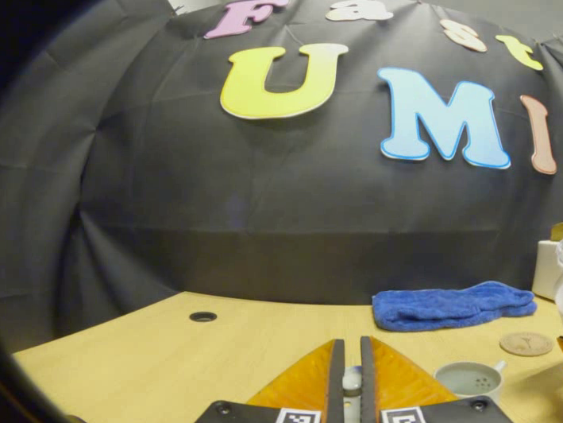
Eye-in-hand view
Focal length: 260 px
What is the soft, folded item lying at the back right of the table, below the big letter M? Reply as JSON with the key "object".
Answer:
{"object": "blue towel"}
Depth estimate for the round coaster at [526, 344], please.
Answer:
The camera is 19.4cm from the round coaster at [526, 344].
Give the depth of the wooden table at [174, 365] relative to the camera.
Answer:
Its depth is about 26.4cm.
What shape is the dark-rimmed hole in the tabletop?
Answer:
Round
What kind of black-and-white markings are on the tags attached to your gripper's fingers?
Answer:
Square, blocky marker patterns
